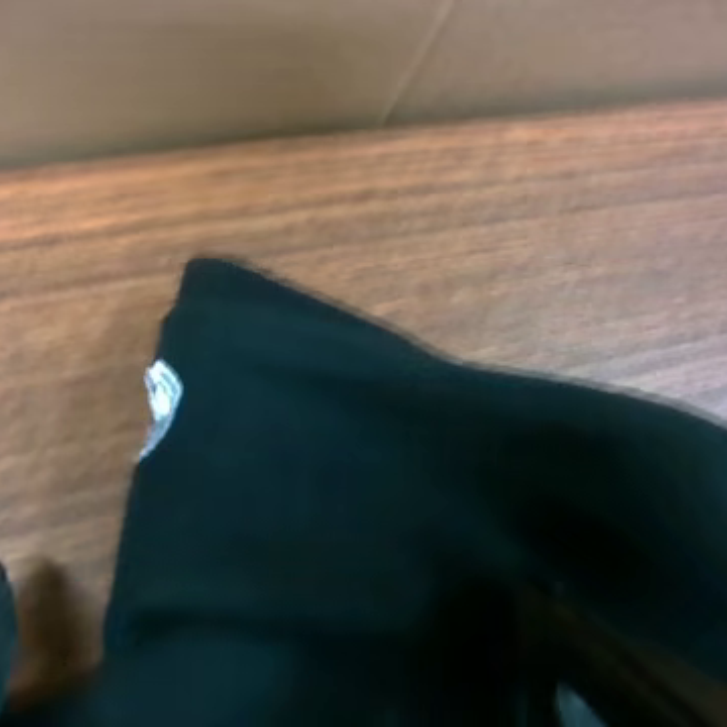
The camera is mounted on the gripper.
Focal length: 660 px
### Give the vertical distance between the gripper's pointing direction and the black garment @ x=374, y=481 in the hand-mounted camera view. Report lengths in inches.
Up by 0.1 inches

